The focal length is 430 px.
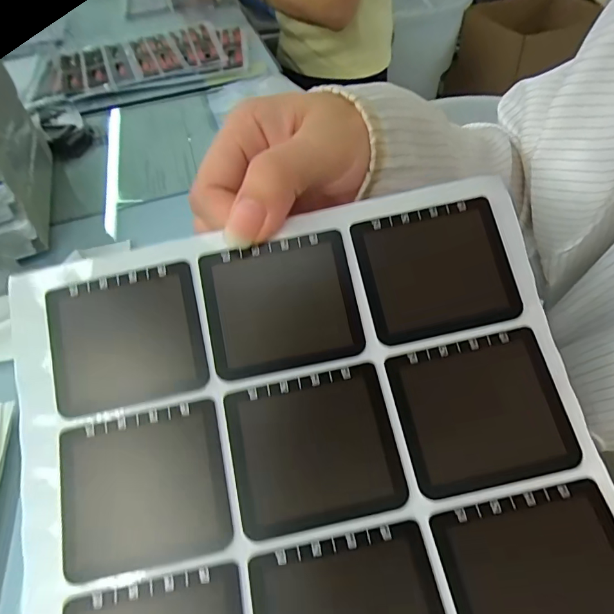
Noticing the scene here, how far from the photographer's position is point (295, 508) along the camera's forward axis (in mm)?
141

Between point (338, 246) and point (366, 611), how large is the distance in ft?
0.39

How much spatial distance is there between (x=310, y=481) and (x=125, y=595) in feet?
0.22

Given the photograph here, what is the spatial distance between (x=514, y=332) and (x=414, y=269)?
0.140ft

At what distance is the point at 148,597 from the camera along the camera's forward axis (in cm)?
13.6

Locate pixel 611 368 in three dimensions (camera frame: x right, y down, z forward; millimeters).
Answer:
(156, 31, 219)

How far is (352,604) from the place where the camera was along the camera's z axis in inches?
5.13

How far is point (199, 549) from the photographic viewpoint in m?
0.14

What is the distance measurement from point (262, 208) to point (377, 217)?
0.145 ft

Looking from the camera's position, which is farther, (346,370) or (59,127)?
(59,127)

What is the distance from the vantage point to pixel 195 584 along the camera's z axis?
0.448 ft

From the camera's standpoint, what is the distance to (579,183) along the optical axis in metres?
0.23

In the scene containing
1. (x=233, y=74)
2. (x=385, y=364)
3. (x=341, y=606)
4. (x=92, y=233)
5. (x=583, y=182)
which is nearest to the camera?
(x=341, y=606)

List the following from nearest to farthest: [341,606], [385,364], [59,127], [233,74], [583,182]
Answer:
[341,606] → [385,364] → [583,182] → [59,127] → [233,74]

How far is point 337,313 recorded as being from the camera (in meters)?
0.16

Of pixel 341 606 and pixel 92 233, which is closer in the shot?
pixel 341 606

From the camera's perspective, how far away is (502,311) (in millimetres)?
159

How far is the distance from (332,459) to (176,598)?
0.212 ft

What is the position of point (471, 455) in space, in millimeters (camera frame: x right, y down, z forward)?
(56, 50, 146)

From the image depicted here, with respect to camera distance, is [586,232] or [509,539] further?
[586,232]

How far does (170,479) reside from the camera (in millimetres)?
149

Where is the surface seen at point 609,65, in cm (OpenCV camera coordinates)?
(14.9, -11.9, 21.2)

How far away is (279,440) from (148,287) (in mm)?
76
